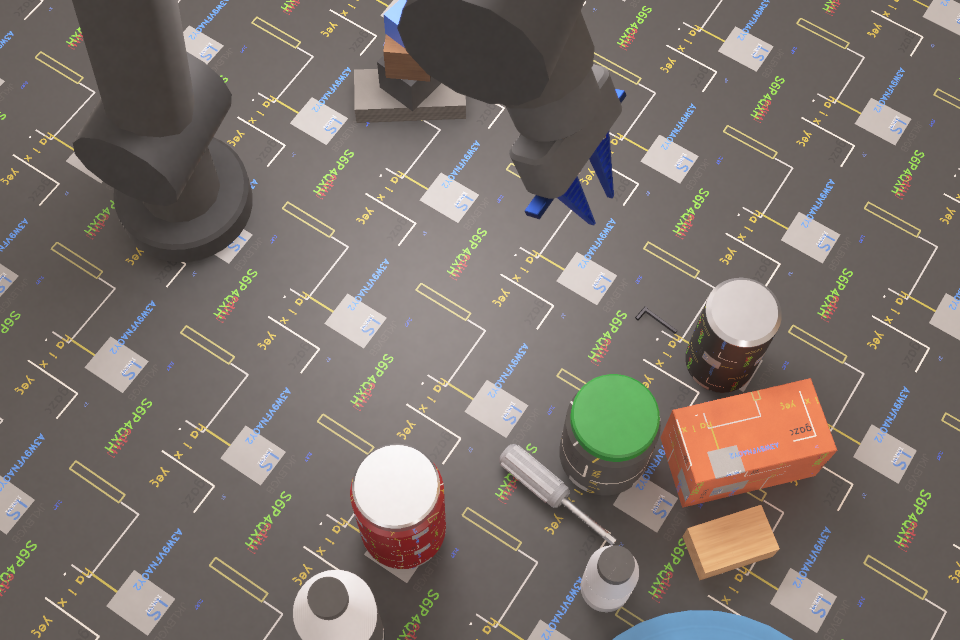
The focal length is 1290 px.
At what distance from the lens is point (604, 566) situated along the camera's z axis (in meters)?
1.060

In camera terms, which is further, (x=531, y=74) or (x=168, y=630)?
(x=168, y=630)

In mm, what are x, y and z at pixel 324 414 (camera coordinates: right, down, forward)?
(-145, 88, 1209)

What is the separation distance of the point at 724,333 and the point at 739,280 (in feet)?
0.174

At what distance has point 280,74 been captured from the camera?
4.455 ft

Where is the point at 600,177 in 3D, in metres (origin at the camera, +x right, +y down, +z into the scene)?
(0.090, -0.106, 0.965)

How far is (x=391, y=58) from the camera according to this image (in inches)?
48.95

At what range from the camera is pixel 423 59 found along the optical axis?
82.0cm

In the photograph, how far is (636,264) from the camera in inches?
50.17

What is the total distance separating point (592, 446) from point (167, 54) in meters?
0.466

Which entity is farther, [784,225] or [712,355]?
[784,225]

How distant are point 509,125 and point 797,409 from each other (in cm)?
42.5

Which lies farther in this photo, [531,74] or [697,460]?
[697,460]

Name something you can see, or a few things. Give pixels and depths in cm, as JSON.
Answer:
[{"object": "bottle", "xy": [337, 609], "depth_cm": 95.6}, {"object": "jar", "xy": [399, 505], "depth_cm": 103.1}]

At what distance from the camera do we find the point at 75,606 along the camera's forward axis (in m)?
1.136

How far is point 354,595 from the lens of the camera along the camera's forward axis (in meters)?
0.990

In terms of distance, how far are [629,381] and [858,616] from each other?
11.60 inches

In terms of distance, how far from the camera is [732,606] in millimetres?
1142
